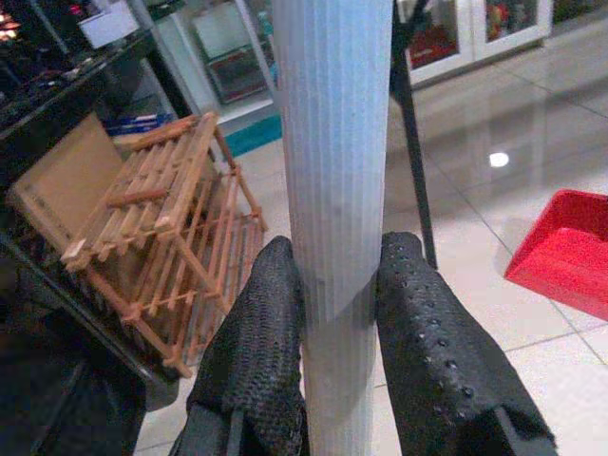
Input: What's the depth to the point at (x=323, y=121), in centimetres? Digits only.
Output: 6.9
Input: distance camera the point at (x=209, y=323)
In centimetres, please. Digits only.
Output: 111.1
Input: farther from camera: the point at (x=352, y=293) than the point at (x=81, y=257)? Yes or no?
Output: No
